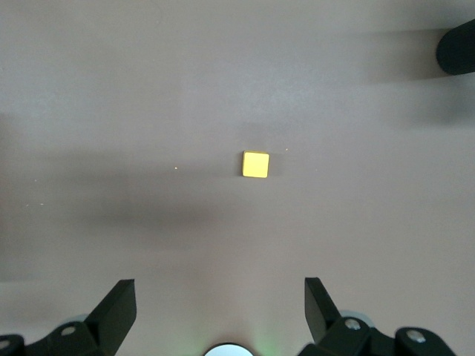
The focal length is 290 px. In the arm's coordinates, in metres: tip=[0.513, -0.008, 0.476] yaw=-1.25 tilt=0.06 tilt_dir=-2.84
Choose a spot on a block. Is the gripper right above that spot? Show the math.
Block: pixel (256, 164)
Spot straight below the gripper: (232, 168)
Gap right in the picture ≈ 0.050 m
Gap up in the picture ≈ 0.015 m
Picture right, in the arm's axes = (cos(yaw), sin(yaw)) = (cos(-1.25), sin(-1.25)) = (0.315, -0.949)
Picture up, in the arm's axes = (-sin(yaw), cos(yaw)) = (0.949, 0.315)
Move = gap right × picture right + gap up × picture up = 0.050 × (0.315, -0.949) + 0.015 × (0.949, 0.315) = (0.030, -0.043) m
Goal = tip + move = (0.513, -0.008) + (0.030, -0.043) = (0.543, -0.051) m
Distance to move = √(0.030² + (-0.043)²) = 0.052 m
Lined up (within 0.02 m)? 0.052 ≥ 0.02, so no
